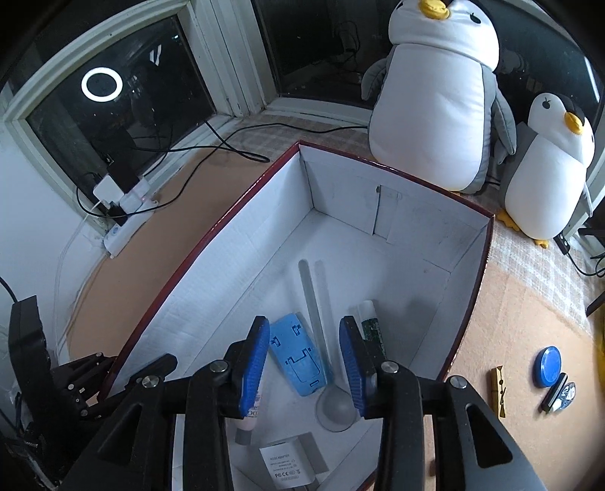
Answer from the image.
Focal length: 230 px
Q1. Determine the distance from the white-and-green tube at (369, 321) to the box at (242, 242).
[A] 5 in
[B] 2 in
A1. [A]

Q2. Need depth of the surface at (303, 445) from the camera.
[A] 7 in
[B] 12 in
[C] 23 in
[D] 42 in
A2. [A]

Q3. What is the direct line distance between the blue phone stand at (299, 355) and the spoon at (321, 340)? No need to be exact.
A3. 1 in.

Q4. Tell me how far into the scene the spoon at (321, 340) sits, measured from the camera.
[A] 15 in
[B] 8 in
[C] 25 in
A4. [B]

Q5. At what distance from the camera does the blue phone stand at (299, 355) appear?
[A] 2 in
[B] 5 in
[C] 8 in
[D] 3 in
A5. [C]

